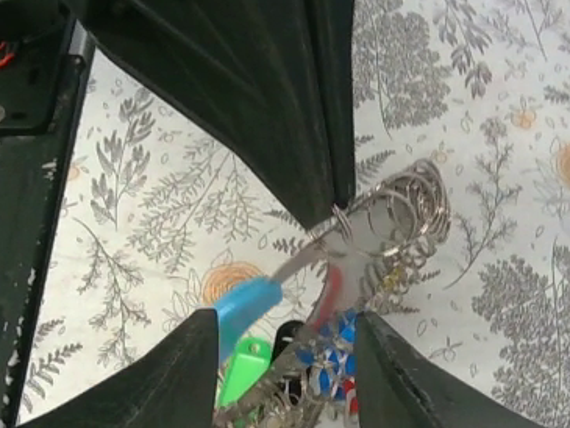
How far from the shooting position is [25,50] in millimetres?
435

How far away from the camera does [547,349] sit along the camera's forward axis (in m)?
0.331

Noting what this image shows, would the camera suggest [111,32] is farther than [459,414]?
Yes

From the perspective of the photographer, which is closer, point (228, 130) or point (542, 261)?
point (228, 130)

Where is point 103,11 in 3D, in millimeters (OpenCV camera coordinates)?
(-45, -50, 154)

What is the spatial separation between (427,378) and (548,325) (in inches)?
10.74

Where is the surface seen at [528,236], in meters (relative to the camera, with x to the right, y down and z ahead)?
(0.147, 0.014, 0.366)

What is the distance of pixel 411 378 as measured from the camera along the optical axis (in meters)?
0.098

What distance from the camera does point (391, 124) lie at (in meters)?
0.410

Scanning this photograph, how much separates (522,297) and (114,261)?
9.40 inches

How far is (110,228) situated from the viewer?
37.4 cm

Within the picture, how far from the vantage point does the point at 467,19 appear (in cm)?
45.7

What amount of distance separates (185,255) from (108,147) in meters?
0.097

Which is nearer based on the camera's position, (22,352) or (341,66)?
(341,66)

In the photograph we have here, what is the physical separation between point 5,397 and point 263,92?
266 millimetres

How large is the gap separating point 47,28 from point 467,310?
341 millimetres

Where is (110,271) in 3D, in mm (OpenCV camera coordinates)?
(-103, 34, 360)

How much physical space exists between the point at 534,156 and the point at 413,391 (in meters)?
0.340

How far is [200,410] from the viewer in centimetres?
11.7

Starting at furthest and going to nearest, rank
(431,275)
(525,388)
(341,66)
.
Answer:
(431,275) > (525,388) > (341,66)

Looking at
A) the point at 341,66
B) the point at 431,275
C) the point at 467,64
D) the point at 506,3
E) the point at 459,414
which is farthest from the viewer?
the point at 506,3

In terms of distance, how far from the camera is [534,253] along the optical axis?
0.361 m

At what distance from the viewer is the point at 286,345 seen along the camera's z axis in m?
0.306
